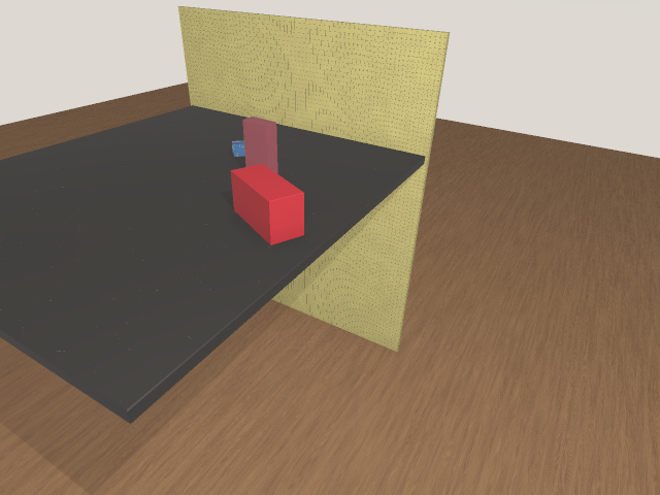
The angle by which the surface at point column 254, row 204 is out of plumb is 0°.
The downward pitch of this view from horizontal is 32°.
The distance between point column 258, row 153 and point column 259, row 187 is 298 millimeters.
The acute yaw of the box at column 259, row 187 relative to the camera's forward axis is 36°.
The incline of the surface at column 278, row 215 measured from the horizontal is 90°.
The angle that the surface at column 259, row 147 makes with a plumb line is 0°.
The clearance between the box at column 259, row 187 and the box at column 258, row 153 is 131 millimeters.
